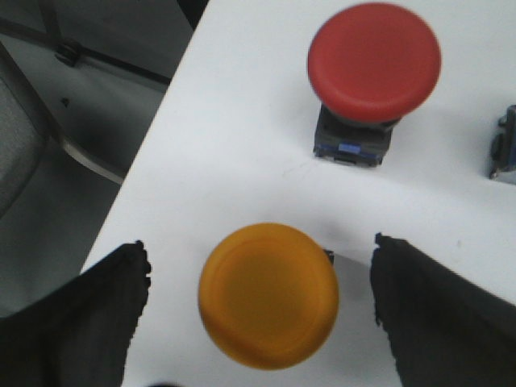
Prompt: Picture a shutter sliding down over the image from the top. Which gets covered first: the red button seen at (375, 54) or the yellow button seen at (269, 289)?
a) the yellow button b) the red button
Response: b

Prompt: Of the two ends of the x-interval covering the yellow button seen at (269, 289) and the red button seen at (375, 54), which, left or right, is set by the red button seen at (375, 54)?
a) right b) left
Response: a

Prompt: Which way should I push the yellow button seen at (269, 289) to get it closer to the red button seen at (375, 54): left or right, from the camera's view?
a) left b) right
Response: b

